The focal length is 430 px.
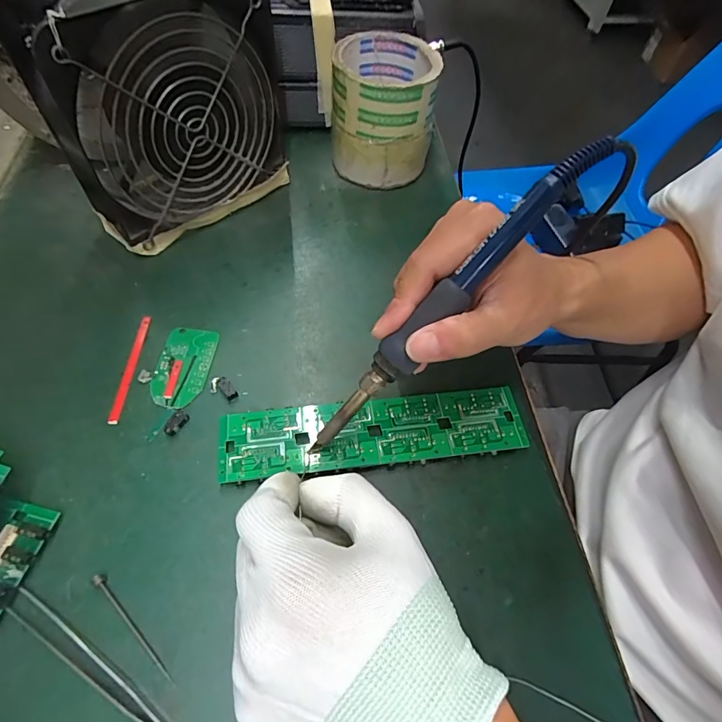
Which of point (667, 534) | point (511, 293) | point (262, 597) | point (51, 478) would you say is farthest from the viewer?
point (667, 534)

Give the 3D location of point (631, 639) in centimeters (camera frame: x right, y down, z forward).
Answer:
(19.8, 20.4, 31.5)

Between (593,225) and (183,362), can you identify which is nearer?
(183,362)

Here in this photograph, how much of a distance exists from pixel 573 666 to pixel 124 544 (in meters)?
0.232

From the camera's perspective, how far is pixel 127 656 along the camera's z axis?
20.1cm

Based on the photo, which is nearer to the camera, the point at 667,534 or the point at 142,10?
the point at 142,10

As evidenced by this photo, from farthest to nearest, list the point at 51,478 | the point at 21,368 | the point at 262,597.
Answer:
the point at 21,368 → the point at 51,478 → the point at 262,597

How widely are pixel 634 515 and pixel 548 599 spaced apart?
0.157 metres

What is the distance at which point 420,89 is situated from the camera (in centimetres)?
33.0

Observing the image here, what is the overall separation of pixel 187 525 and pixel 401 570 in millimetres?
127

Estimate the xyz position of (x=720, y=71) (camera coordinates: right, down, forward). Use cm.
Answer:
(58.2, -46.8, 69.8)

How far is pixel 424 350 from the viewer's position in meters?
0.209

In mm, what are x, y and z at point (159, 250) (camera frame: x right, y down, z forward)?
(-157, -86, 336)

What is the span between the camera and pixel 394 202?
39.3 centimetres

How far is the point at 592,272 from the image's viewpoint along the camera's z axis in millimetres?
267

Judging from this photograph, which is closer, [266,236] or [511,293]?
[511,293]

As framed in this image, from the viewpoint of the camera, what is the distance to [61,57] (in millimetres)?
221

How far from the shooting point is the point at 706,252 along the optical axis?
1.003 feet

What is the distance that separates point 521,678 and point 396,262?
0.279 meters

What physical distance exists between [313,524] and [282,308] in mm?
165

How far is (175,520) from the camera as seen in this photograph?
0.234 metres

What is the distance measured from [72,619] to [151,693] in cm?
5.3

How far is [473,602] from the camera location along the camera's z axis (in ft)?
0.718
